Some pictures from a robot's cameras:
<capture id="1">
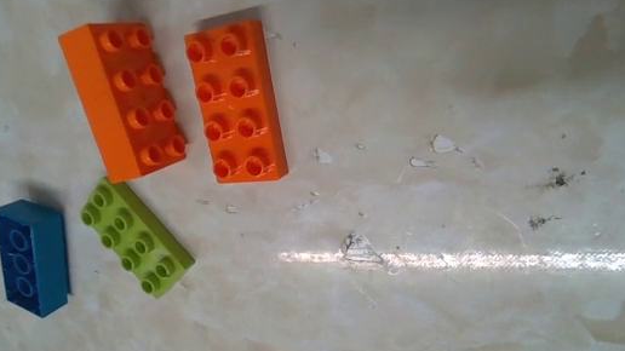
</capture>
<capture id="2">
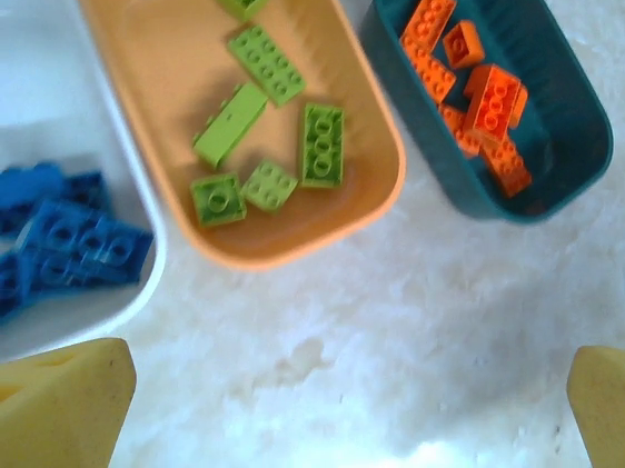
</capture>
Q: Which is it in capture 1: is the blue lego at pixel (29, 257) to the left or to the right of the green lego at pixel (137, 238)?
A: left
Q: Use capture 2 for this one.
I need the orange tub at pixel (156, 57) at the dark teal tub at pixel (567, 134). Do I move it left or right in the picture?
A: right
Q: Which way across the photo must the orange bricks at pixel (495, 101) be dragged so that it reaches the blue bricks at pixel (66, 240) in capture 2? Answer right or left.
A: left
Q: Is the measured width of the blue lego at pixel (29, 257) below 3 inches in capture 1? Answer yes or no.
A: Yes.
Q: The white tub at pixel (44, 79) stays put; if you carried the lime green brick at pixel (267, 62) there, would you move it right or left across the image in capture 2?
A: left
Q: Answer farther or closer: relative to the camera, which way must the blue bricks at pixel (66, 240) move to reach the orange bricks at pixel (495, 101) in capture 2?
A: farther
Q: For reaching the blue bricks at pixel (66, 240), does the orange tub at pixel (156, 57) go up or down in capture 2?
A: down
